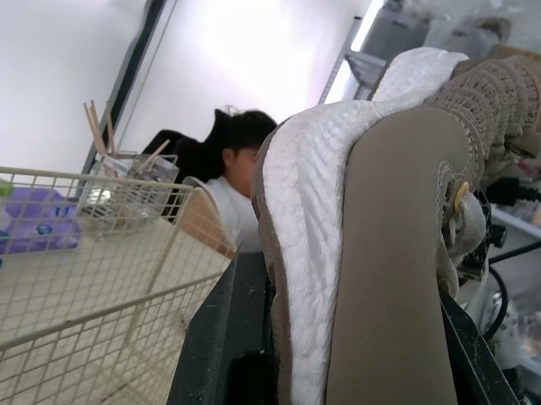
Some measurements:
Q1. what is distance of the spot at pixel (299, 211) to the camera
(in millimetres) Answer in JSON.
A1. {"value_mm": 70}

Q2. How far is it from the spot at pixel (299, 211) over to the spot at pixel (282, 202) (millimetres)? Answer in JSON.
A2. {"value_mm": 4}

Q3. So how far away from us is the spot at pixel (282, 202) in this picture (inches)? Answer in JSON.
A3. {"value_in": 2.8}

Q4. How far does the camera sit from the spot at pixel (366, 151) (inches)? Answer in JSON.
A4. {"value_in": 3.1}

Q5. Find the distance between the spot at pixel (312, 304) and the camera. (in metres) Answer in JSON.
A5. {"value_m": 0.063}

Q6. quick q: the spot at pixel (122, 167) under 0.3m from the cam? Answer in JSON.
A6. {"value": false}

